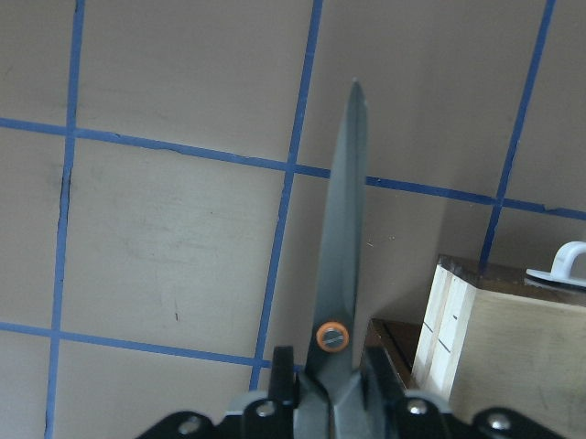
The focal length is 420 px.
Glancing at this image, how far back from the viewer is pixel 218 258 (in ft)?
1.606

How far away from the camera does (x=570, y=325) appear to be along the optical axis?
365 mm

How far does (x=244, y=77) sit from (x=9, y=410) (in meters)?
0.493

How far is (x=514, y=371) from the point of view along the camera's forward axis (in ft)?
1.240

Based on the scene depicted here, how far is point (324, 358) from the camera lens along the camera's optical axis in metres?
0.150

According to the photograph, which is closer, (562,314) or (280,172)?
(562,314)

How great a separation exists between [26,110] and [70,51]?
8.0 centimetres

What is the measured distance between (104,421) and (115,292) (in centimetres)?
17.1

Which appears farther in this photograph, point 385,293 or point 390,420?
point 385,293

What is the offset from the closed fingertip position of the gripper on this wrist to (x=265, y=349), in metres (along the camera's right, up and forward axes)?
(-0.050, -0.100, 0.351)

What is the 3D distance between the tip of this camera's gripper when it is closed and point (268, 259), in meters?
0.334

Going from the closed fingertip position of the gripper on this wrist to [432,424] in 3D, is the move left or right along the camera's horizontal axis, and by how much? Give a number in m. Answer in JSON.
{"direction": "right", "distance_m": 0.022}

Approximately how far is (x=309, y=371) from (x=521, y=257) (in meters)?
0.433

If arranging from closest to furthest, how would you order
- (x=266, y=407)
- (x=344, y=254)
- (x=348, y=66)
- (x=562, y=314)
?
(x=266, y=407) < (x=344, y=254) < (x=562, y=314) < (x=348, y=66)

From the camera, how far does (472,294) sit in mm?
334

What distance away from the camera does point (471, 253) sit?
0.496m

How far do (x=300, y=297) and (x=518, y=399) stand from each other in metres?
0.240

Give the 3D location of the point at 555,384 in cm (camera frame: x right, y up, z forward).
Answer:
(23.7, -15.2, 38.7)

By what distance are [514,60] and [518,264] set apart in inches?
9.12

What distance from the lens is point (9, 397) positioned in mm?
515

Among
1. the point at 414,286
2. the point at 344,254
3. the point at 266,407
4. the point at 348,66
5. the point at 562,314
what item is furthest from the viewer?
the point at 414,286

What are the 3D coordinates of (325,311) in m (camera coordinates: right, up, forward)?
(0.010, -0.032, 0.148)

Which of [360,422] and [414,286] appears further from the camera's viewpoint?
[414,286]

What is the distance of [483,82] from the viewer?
461mm

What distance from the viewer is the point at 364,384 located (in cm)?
15.2

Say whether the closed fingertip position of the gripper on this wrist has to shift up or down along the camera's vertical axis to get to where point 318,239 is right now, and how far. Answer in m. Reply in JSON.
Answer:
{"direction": "up", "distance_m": 0.035}

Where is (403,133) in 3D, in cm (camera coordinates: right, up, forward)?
(11.8, 9.5, 46.9)
